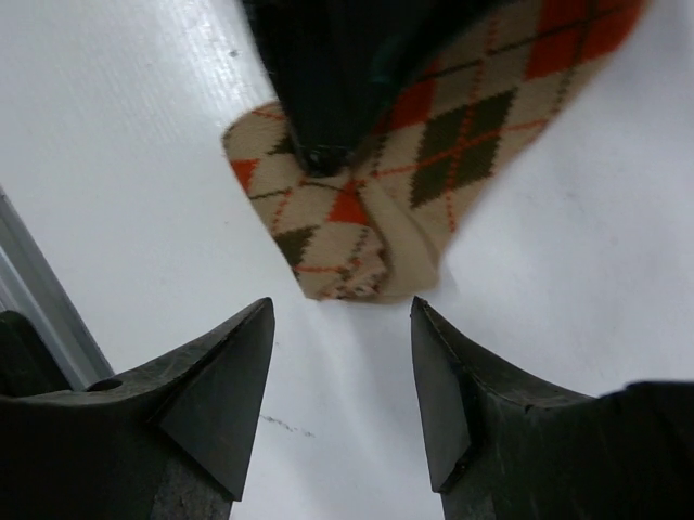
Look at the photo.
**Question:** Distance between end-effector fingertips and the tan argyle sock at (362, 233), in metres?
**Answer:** Around 0.040 m.

